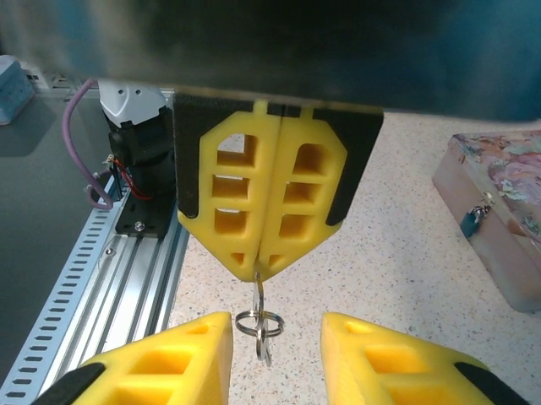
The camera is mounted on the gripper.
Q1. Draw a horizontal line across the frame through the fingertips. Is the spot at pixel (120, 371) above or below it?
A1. below

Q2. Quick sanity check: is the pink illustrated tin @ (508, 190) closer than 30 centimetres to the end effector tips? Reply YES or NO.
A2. NO

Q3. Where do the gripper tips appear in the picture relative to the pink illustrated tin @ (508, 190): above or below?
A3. below

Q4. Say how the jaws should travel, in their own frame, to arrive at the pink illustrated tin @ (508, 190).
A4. 29.6 centimetres to the right / 9.3 centimetres down / 31.3 centimetres forward

